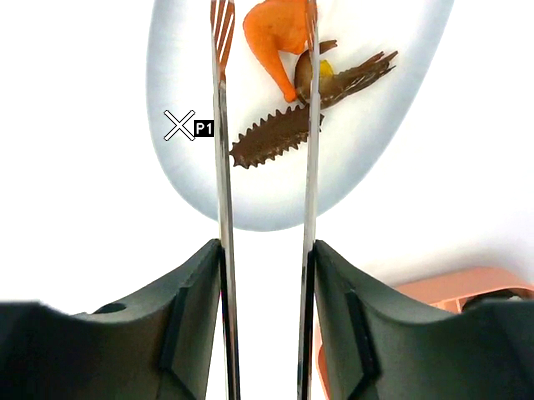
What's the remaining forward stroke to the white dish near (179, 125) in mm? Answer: Approximately 129mm.
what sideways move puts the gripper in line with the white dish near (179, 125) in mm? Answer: It's 68mm left.
